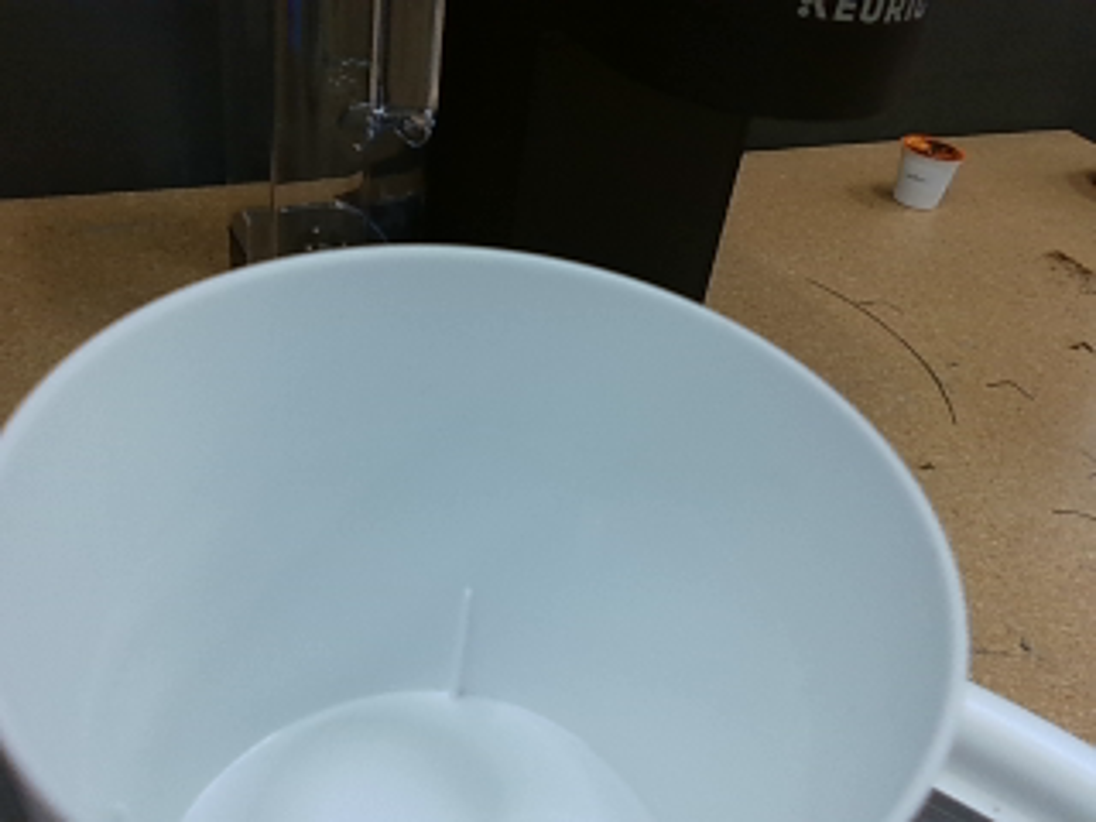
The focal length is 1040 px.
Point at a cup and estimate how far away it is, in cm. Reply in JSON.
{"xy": [929, 162], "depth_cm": 79.6}
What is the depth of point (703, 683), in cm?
11.8
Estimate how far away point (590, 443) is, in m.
0.118
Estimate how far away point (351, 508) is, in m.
0.120
